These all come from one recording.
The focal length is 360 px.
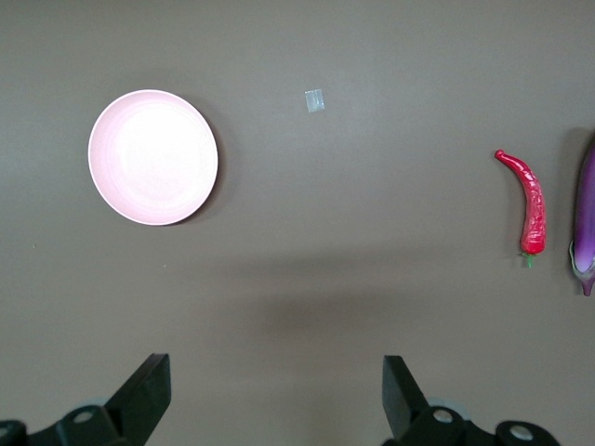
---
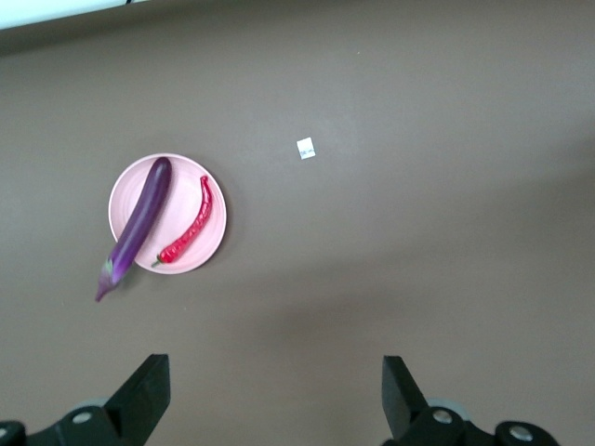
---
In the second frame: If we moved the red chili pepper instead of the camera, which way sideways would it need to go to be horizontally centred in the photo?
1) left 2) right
2)
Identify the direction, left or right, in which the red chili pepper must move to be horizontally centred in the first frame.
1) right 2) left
2)
